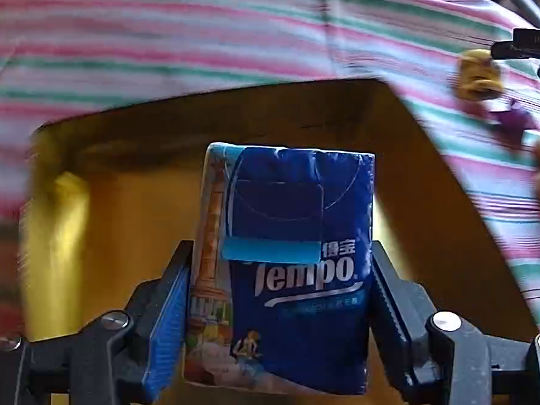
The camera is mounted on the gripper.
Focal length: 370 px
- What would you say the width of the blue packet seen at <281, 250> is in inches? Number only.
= 1.9
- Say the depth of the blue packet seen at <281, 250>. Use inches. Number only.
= 3.8
